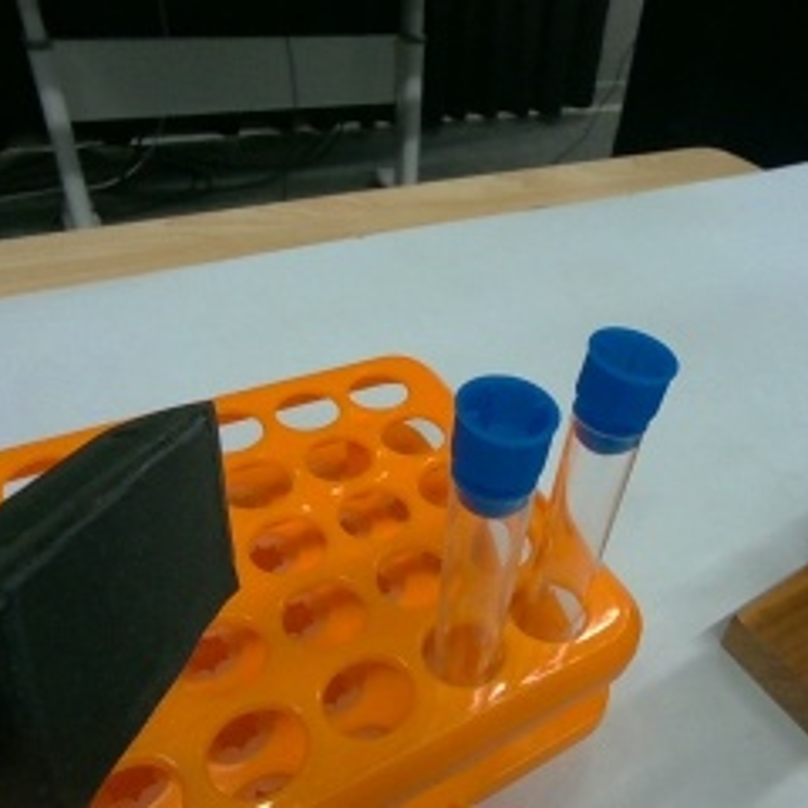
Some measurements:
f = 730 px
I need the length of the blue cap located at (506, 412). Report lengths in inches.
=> around 0.8 inches
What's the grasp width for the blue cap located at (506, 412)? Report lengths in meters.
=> around 0.014 meters
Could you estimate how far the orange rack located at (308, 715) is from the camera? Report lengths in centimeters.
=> around 14.1 centimeters
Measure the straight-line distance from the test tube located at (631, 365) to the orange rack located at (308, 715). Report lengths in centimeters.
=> around 9.1 centimeters
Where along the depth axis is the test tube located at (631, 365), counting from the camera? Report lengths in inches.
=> around 5.0 inches
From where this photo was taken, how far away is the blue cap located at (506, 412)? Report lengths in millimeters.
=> around 113 millimeters
